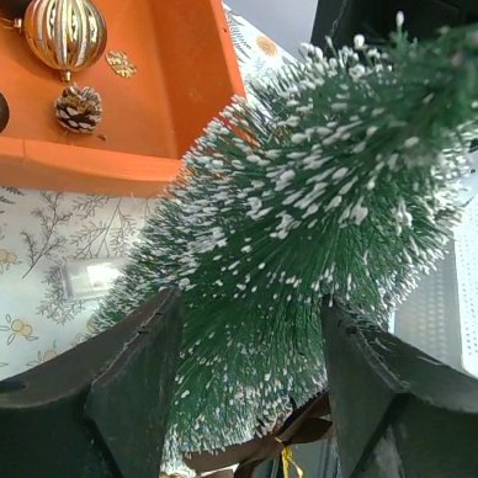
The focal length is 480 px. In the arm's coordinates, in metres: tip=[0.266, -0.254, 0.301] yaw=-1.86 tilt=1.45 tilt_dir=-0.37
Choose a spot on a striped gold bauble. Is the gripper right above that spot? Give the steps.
Striped gold bauble: pixel (64, 28)
Where the gripper would land: (229, 315)
Gap right in the picture ~ -0.078 m
Gap up in the picture ~ 0.339 m
Picture right, in the arm's axes = (cos(yaw), sin(yaw)) = (cos(-1.86), sin(-1.86)) = (-0.285, -0.958)
Picture up, in the arm's axes = (-sin(yaw), cos(yaw)) = (0.958, -0.285)
Move = gap right * picture right + gap up * picture up = -0.078 * (-0.285, -0.958) + 0.339 * (0.958, -0.285) = (0.347, -0.022) m
New position = tip + move = (0.266, -0.254) + (0.347, -0.022) = (0.613, -0.276) m
Length of the move = sqrt(0.347**2 + (-0.022)**2) = 0.348 m
Lined up (within 0.02 m)? 0.348 >= 0.02, so no
